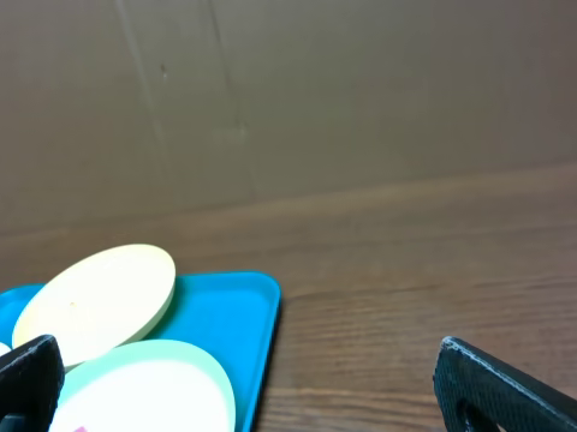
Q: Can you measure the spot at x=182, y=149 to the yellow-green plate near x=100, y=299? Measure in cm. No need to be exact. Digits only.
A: 28
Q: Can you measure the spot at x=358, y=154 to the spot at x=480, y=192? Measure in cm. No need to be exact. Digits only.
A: 17
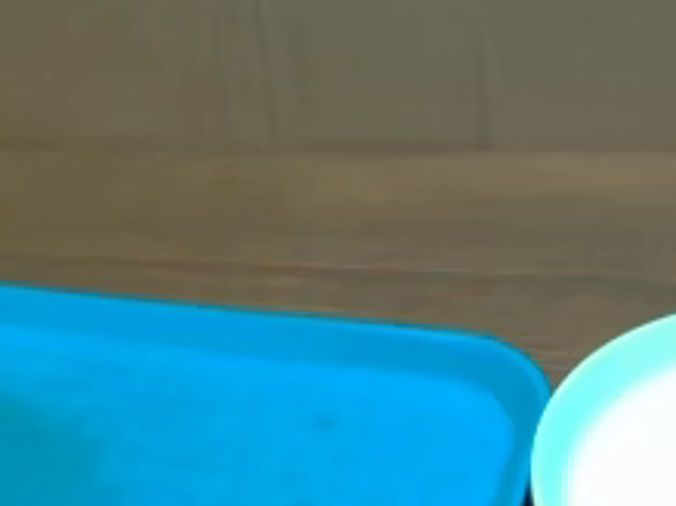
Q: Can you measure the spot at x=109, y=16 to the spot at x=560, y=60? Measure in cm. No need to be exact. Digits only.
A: 31
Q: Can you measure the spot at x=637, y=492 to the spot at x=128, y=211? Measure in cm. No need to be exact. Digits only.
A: 38
